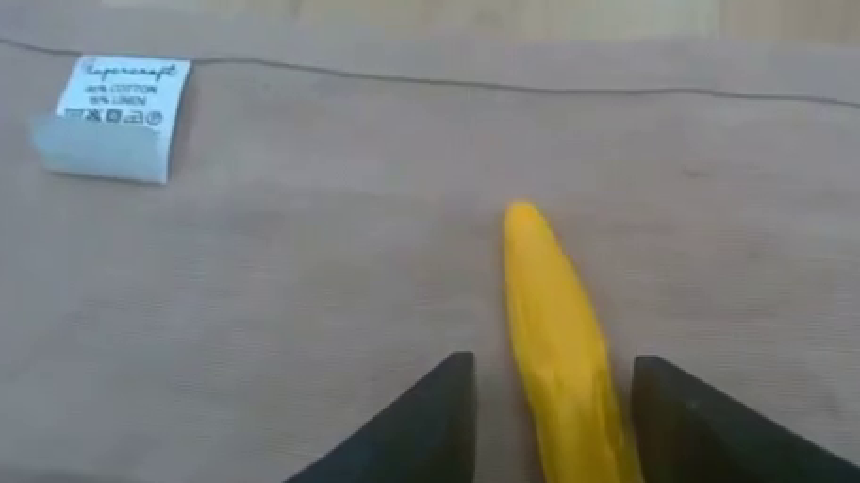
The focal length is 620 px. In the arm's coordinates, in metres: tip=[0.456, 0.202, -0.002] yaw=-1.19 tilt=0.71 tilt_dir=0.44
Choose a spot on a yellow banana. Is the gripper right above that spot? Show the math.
Yellow banana: pixel (574, 402)
Going straight down, the gripper lands at: (561, 389)
Error right in the image: about 0.002 m
Error up in the image: about -0.004 m
Image right, in the arm's axes = (cos(yaw), sin(yaw)) = (cos(-1.19), sin(-1.19)) = (0.372, -0.928)
Image up, in the arm's axes = (-sin(yaw), cos(yaw)) = (0.928, 0.372)
Move = error right * image right + error up * image up = 0.002 * (0.372, -0.928) + (-0.004) * (0.928, 0.372) = (-0.003, -0.003) m
Target = tip + move = (0.456, 0.202) + (-0.003, -0.003) = (0.453, 0.199) m
Length of the move = sqrt((-0.003)^2 + (-0.003)^2) = 0.004 m
Lined up (within 0.02 m)? 0.004 < 0.02, so yes
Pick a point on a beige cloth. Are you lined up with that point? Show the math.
Beige cloth: pixel (280, 327)
Going straight down, the gripper lands at: (561, 389)
Error right in the image: about -0.052 m
Error up in the image: about 0.011 m
Image right, in the arm's axes = (cos(yaw), sin(yaw)) = (cos(-1.19), sin(-1.19)) = (0.372, -0.928)
Image up, in the arm's axes = (-sin(yaw), cos(yaw)) = (0.928, 0.372)
Move = error right * image right + error up * image up = -0.052 * (0.372, -0.928) + 0.011 * (0.928, 0.372) = (-0.009, 0.052) m
Target = tip + move = (0.456, 0.202) + (-0.009, 0.052) = (0.447, 0.254) m
Length of the move = sqrt((-0.009)^2 + 0.052^2) = 0.053 m
Lined up (within 0.02 m)? 0.053 >= 0.02, so no
